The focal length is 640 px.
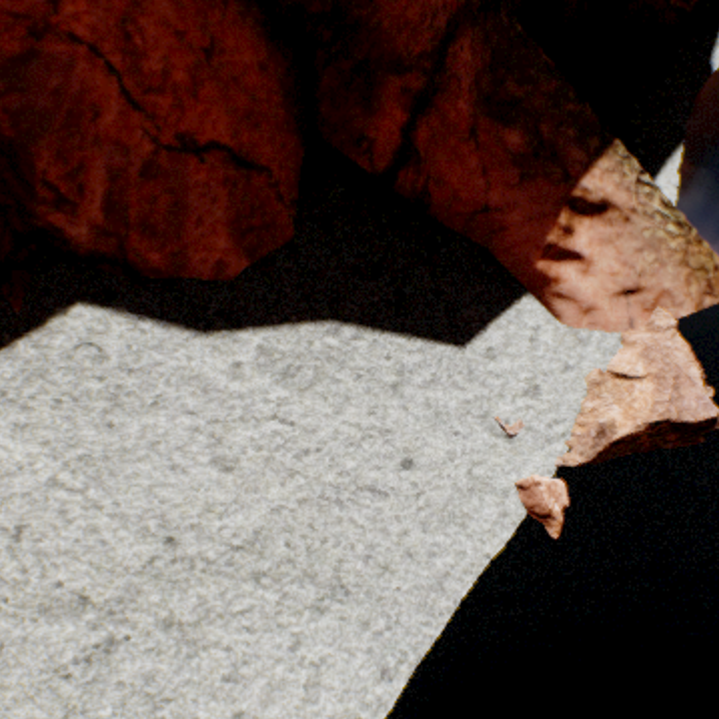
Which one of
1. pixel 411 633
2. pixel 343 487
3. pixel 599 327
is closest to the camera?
pixel 411 633

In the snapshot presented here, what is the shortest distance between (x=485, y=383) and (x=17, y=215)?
6.51 metres

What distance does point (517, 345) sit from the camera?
32.3ft

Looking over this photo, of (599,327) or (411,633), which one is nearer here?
(411,633)

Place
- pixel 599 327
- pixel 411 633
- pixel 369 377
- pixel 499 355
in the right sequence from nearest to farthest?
pixel 411 633
pixel 369 377
pixel 499 355
pixel 599 327

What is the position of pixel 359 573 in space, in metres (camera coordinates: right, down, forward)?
(0.02, 2.64, 7.57)

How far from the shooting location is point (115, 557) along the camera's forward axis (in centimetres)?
721

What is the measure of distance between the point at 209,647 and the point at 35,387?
3.75 m

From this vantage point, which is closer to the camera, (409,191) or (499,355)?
(499,355)

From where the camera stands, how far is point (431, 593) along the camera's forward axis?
7551mm

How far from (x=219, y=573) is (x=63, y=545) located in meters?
1.69

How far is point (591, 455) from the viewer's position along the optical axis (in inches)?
343

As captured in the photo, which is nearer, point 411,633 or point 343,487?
point 411,633

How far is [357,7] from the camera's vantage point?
10967mm

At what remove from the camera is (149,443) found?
797cm

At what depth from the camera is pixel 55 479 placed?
7.54 m

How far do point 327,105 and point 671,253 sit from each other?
626 centimetres

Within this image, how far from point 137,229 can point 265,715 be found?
6256mm

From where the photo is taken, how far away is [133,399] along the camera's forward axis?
821cm

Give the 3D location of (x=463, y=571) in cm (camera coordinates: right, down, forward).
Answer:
(133, 272, 774)

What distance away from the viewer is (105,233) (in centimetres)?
896

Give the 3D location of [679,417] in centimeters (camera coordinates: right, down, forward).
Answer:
(458, 85, 867)

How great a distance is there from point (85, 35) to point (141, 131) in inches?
46.7
